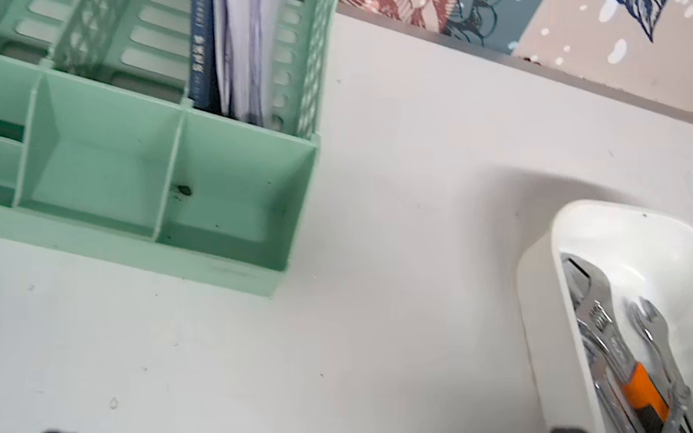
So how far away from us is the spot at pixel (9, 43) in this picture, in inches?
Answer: Close to 14.5 in.
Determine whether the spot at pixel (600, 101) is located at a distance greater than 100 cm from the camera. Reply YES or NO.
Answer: NO.
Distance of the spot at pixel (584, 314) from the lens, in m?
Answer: Around 0.431 m.
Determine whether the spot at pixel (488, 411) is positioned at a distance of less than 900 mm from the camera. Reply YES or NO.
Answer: YES.
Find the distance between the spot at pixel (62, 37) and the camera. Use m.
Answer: About 0.292 m.
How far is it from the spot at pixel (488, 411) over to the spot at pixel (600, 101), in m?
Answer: Close to 0.364 m.
